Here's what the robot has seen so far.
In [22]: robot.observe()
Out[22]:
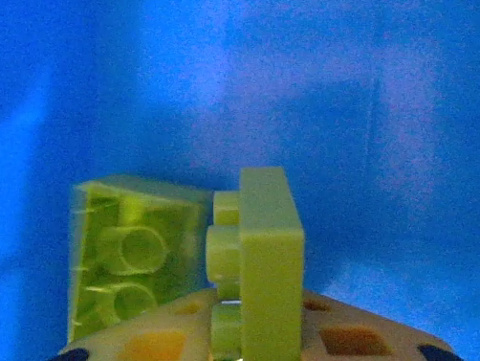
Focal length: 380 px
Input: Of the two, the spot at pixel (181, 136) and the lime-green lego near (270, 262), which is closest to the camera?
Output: the lime-green lego near (270, 262)
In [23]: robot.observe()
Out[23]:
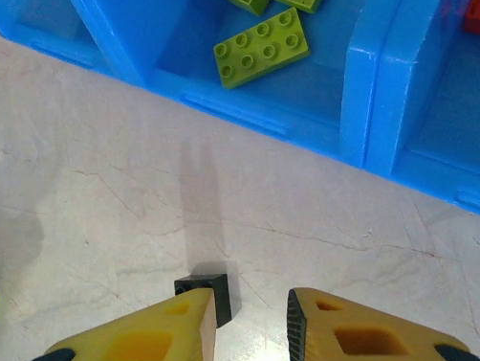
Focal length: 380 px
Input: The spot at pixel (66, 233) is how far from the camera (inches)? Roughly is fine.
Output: 13 inches
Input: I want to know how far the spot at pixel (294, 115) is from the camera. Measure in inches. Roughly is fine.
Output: 8 inches
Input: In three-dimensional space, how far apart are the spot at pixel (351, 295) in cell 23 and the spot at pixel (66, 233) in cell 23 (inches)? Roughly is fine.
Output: 10 inches
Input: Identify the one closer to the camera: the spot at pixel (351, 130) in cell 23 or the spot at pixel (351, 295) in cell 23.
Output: the spot at pixel (351, 130) in cell 23
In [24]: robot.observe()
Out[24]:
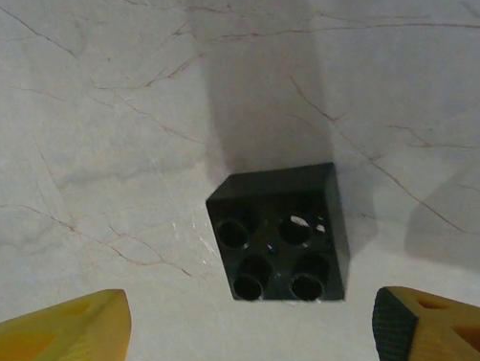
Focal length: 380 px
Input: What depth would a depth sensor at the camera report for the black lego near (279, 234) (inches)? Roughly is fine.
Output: 4 inches
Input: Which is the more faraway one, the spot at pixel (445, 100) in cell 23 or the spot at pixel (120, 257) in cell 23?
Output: the spot at pixel (120, 257) in cell 23
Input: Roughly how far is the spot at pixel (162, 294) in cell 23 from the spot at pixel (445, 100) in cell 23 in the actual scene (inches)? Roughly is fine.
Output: 9 inches
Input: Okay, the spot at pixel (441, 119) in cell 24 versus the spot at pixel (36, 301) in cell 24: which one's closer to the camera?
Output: the spot at pixel (441, 119) in cell 24
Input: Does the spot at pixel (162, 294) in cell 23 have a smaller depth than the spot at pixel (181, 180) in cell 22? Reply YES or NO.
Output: NO
